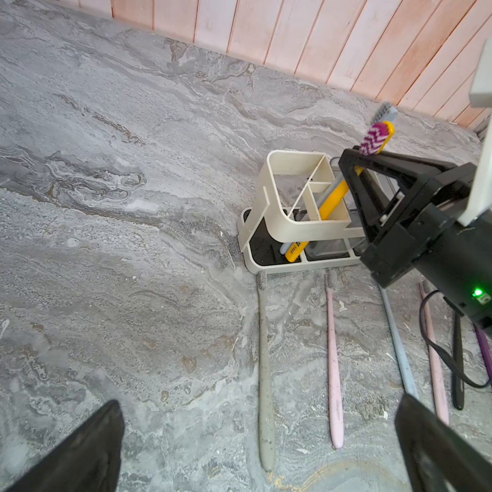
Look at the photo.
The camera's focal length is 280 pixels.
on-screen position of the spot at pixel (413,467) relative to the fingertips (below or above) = below
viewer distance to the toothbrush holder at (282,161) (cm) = 27
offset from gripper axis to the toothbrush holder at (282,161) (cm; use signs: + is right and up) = [2, 4]
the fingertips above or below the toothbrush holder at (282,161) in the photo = below
